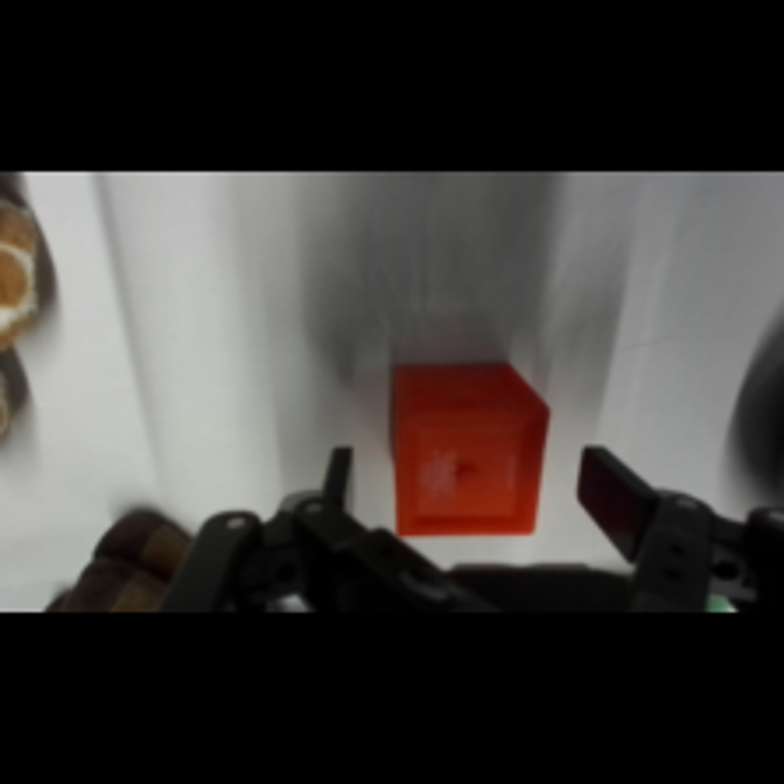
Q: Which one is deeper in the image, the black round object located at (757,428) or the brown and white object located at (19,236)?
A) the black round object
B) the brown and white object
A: A
